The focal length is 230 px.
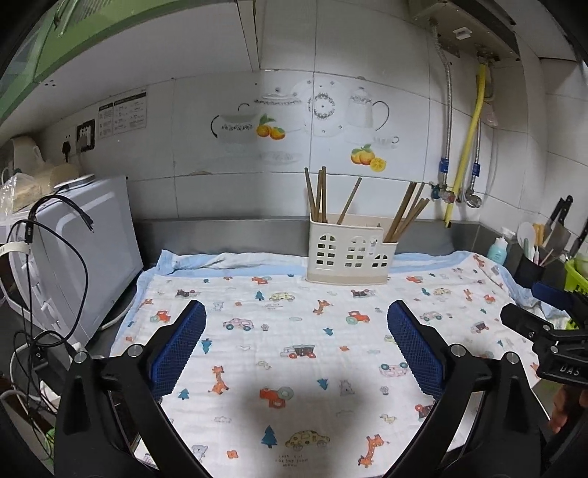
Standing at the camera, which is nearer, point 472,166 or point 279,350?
point 279,350

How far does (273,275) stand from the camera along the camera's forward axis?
51.6 cm

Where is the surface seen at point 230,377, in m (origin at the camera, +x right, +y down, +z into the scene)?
(-0.093, 0.198, 0.268)

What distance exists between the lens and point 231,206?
0.533 metres

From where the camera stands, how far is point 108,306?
12.76 inches

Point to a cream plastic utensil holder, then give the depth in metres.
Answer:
(351, 253), 0.462 metres

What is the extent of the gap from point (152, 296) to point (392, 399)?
48.1 centimetres

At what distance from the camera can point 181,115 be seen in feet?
1.389

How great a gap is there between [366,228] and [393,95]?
0.363 meters

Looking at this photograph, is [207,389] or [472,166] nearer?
[207,389]

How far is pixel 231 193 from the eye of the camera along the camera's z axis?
520 mm

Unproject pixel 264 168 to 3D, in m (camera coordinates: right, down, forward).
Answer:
(-0.075, -0.160, 0.507)

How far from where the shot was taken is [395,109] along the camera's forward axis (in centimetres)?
47.3

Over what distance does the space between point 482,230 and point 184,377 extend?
3.023 ft

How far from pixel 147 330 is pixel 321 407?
319 millimetres

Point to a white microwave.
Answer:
[70, 253]

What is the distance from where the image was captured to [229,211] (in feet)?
1.766

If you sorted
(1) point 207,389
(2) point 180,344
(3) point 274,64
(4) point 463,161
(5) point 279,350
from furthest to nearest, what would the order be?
1. (4) point 463,161
2. (3) point 274,64
3. (5) point 279,350
4. (1) point 207,389
5. (2) point 180,344

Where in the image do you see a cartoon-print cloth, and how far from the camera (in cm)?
[294,353], 32.0 cm

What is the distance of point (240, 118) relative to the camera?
45.0 centimetres
